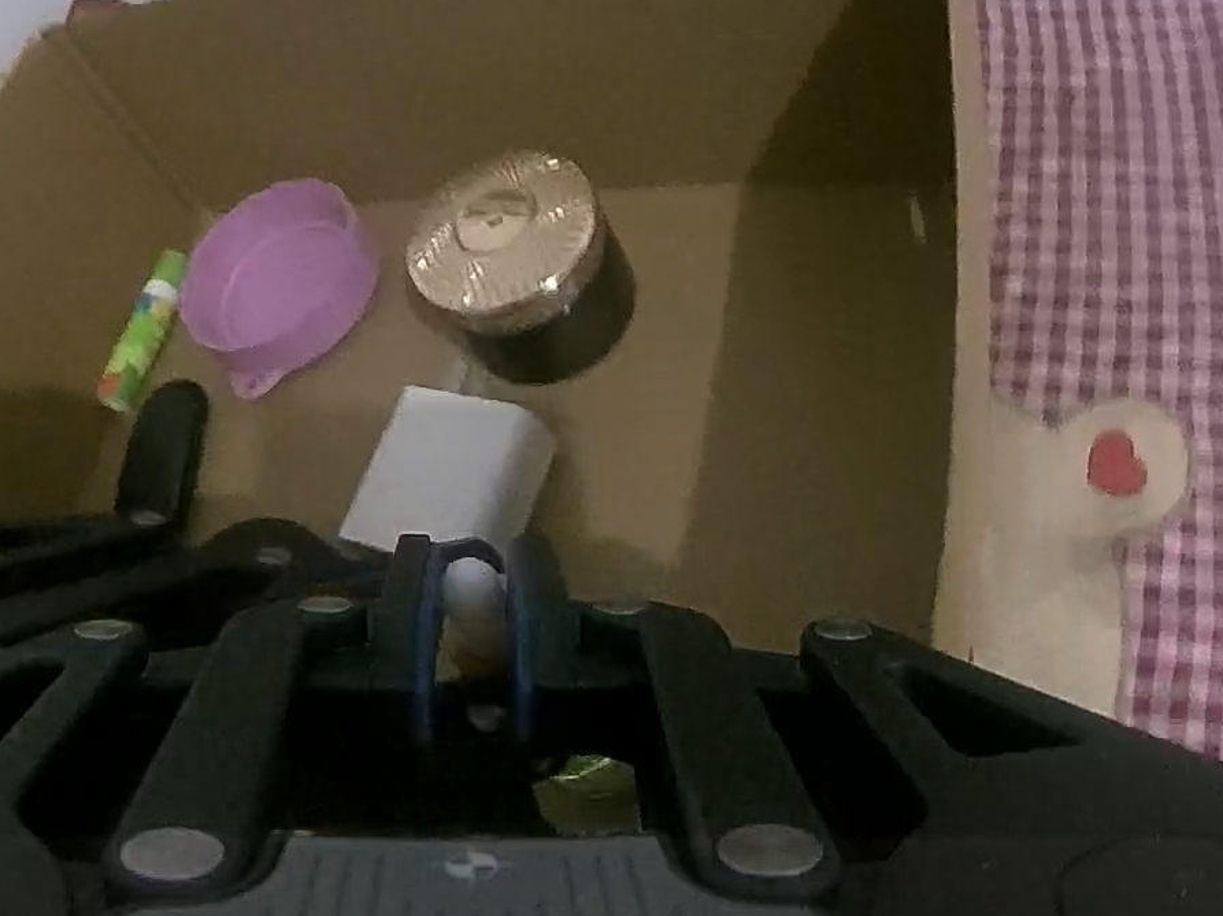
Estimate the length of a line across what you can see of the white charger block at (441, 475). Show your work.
Physical size ≈ 4.5 cm
Edge pixels: (372, 457), (537, 501)
Apparent size = sqrt((537 - 372)^2 + (501 - 457)^2) = 171 px
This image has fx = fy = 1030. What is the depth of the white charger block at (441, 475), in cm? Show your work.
Depth = focal length * physical size / apparent size = 1030 * 4.5 / 171 = 27.1 cm
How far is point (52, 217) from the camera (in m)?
0.338
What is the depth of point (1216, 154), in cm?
23.8
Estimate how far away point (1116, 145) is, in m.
0.256
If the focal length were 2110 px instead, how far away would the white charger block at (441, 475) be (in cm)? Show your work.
Depth = focal length * physical size / apparent size = 2110 * 4.5 / 171 = 55.5 cm
